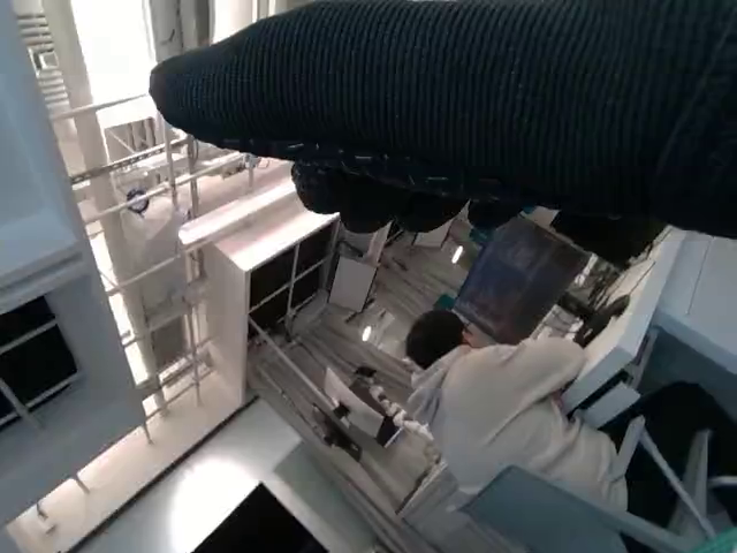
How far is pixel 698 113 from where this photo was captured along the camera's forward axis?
4.7 cm

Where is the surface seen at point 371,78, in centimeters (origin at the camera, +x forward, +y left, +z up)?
(6.2, -0.1, 2.6)

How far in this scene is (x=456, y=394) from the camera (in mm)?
1088

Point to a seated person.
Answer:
(507, 415)

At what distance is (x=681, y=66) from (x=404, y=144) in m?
0.032

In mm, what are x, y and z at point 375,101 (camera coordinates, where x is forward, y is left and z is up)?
(63, -1, 24)

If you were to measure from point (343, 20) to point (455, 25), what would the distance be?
1.6 centimetres

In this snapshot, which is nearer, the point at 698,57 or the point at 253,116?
the point at 698,57

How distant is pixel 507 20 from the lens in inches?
2.18

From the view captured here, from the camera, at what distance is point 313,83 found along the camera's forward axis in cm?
6.6

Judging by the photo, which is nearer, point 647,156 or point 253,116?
point 647,156

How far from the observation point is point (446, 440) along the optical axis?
1120 millimetres

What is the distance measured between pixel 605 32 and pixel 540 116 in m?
0.010

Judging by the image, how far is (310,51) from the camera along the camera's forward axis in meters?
0.066

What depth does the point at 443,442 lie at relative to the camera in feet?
3.691

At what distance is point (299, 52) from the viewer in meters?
0.066

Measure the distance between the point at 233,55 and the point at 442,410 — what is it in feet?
3.689
